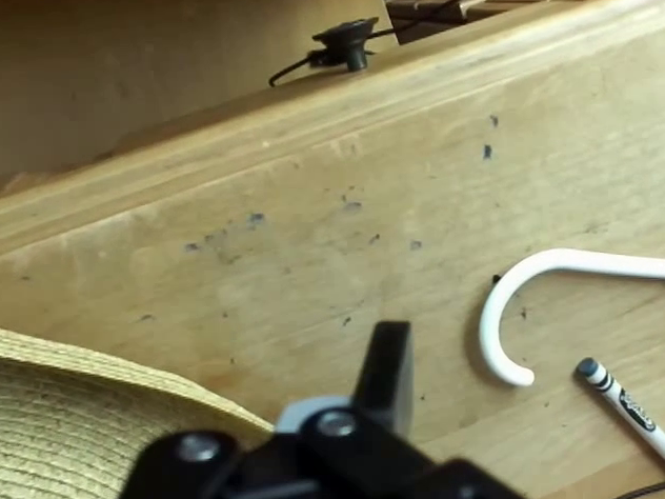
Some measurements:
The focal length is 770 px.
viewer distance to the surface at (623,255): 30.1 centimetres
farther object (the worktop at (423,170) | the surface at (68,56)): the surface at (68,56)
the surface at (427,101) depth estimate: 27.4 centimetres
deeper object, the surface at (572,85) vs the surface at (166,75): the surface at (166,75)
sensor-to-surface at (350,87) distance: 27.6 centimetres
